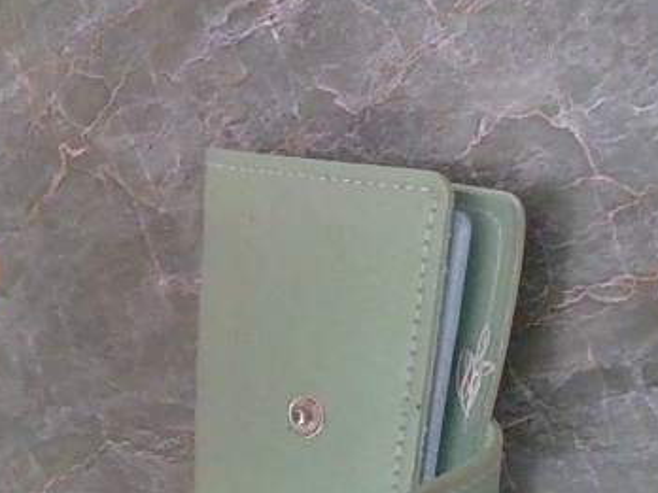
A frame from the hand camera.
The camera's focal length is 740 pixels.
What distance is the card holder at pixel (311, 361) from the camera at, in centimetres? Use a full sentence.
Relative to the camera, the card holder at pixel (311, 361) sits at a depth of 15.1 cm.

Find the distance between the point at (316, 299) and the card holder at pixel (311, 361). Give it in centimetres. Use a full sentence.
The actual distance between the point at (316, 299) and the card holder at pixel (311, 361) is close to 1.3 cm.

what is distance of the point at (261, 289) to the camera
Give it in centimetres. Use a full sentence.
The point at (261, 289) sits 15.8 cm from the camera.

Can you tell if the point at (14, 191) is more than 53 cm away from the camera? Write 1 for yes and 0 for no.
0

